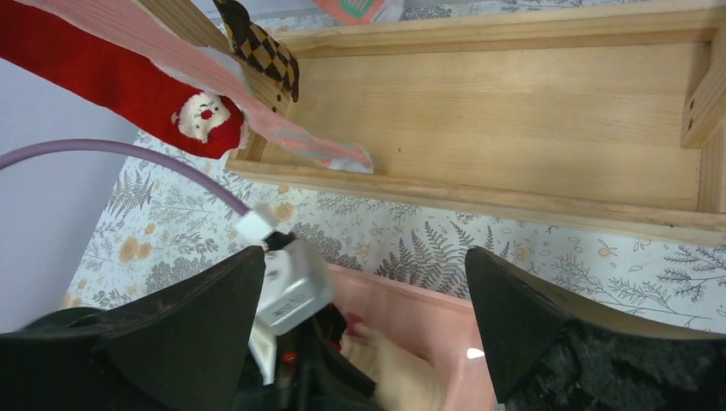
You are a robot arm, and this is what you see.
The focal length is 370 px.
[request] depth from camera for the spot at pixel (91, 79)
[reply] 28.2 cm.
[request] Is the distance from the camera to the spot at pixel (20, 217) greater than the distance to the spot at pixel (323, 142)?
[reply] Yes.
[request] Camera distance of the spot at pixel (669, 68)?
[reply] 39.1 cm.
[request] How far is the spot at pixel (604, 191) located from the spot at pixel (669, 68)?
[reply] 15.3 cm.
